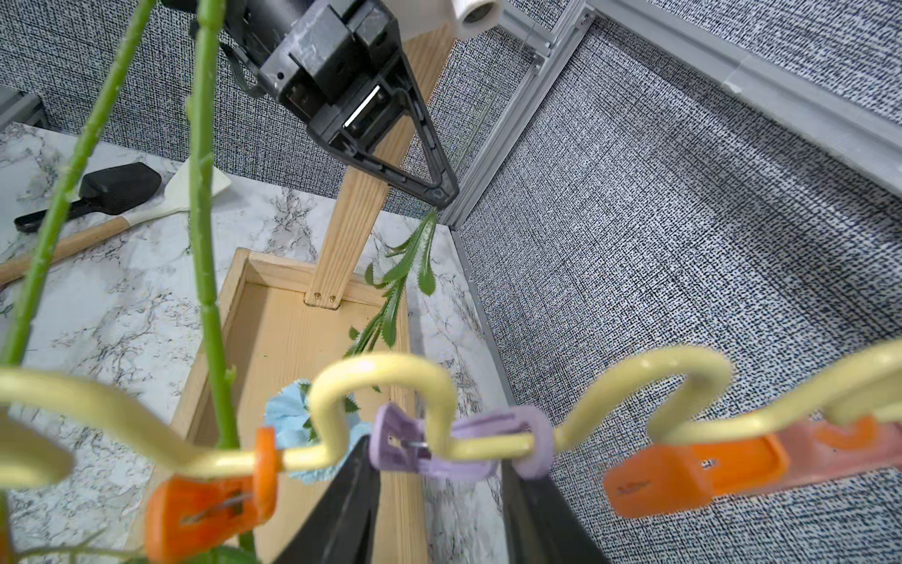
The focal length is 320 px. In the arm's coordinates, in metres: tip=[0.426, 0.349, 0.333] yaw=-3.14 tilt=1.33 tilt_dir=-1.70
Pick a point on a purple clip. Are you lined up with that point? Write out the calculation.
Purple clip: at (478, 469)
Where the gripper would land if lowered vertically: (441, 453)
Gap right in the image ≈ 0.007 m
Gap up in the image ≈ -0.006 m
Image right, in the arm's axes = (cos(yaw), sin(yaw)) = (cos(-3.14), sin(-3.14)) = (-1.000, -0.002)
Image up, in the arm's axes = (-sin(yaw), cos(yaw)) = (0.002, -1.000)
Move = gap right · image right + gap up · image up = 0.007 · (-1.000, -0.002) + (-0.006) · (0.002, -1.000) = (-0.007, 0.006) m
Target = tip + move = (0.426, 0.349) + (-0.007, 0.006) = (0.419, 0.355) m
Distance to move = √((-0.007)² + 0.006²) = 0.009 m
Lined up (within 0.02 m)? 0.009 < 0.02, so yes
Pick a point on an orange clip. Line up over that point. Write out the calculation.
Orange clip: at (210, 508)
Where the gripper would land if lowered vertically: (441, 453)
Gap right in the image ≈ -0.054 m
Gap up in the image ≈ -0.016 m
Image right, in the arm's axes = (cos(yaw), sin(yaw)) = (cos(-3.14), sin(-3.14)) = (-1.000, -0.002)
Image up, in the arm's axes = (-sin(yaw), cos(yaw)) = (0.002, -1.000)
Move = gap right · image right + gap up · image up = -0.054 · (-1.000, -0.002) + (-0.016) · (0.002, -1.000) = (0.054, 0.016) m
Target = tip + move = (0.426, 0.349) + (0.054, 0.016) = (0.480, 0.365) m
Distance to move = √(0.054² + 0.016²) = 0.056 m
Lined up before moving (within 0.02 m)? 0.056 ≥ 0.02, so no
